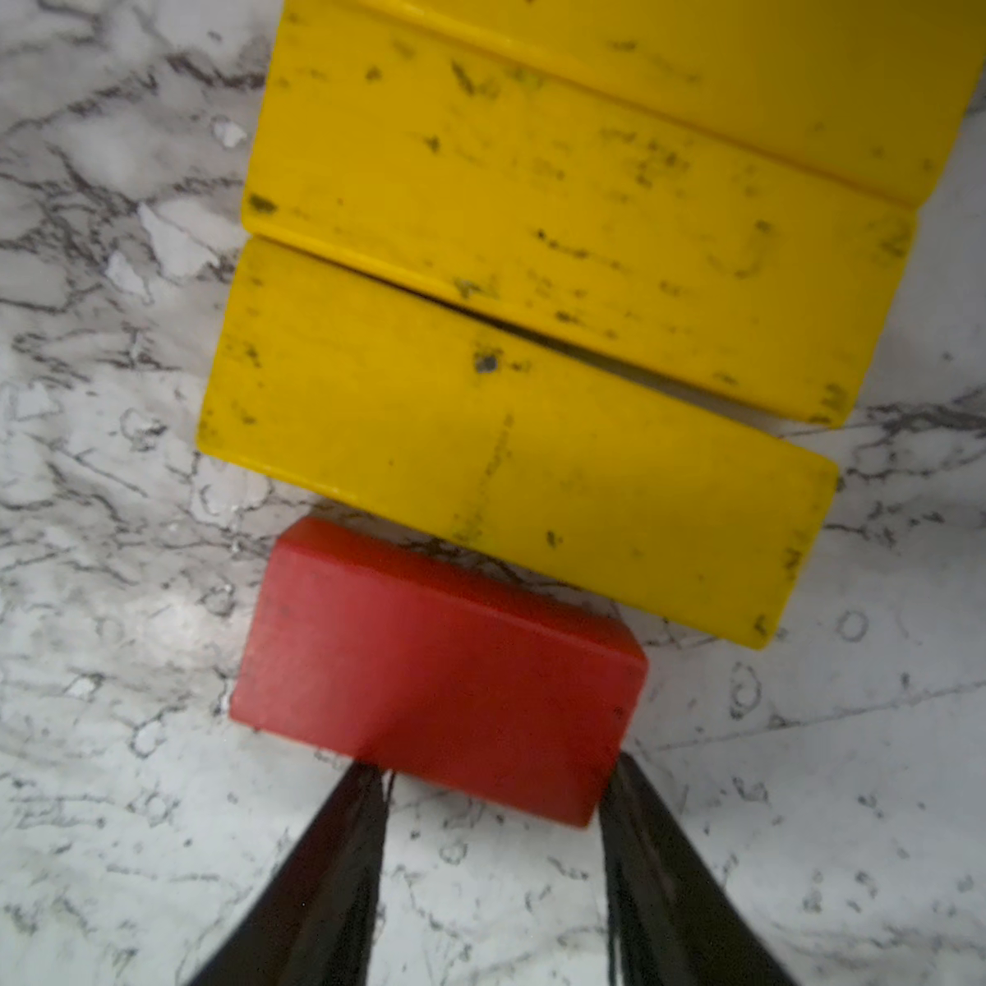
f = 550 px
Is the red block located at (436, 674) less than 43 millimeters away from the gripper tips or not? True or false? true
